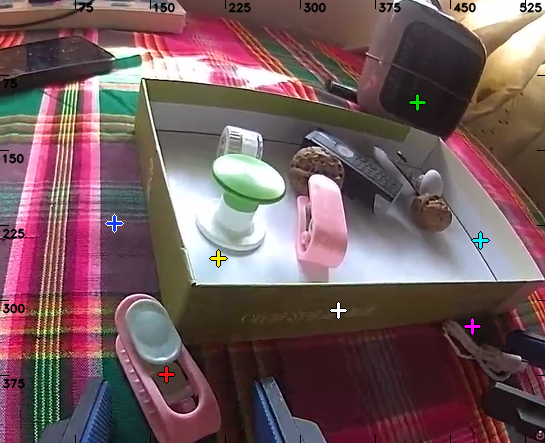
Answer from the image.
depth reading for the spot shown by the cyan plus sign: 27 centimeters
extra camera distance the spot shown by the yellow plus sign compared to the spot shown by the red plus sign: 6 centimeters
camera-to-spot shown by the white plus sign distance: 15 centimeters
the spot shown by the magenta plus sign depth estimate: 21 centimeters
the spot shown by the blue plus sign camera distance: 17 centimeters
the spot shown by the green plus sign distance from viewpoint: 36 centimeters
